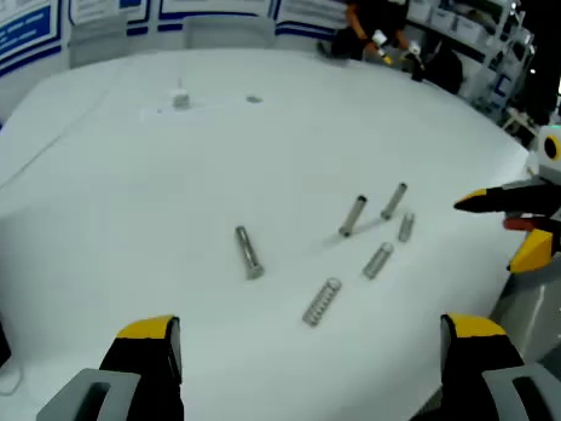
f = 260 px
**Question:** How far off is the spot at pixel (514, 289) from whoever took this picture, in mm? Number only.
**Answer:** 274

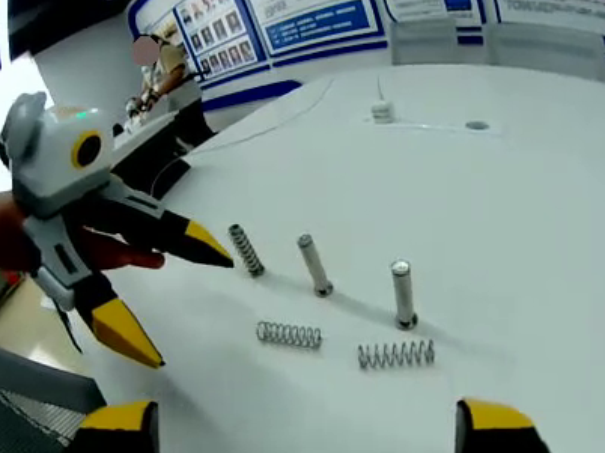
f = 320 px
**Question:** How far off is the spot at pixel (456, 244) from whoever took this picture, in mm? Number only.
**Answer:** 262

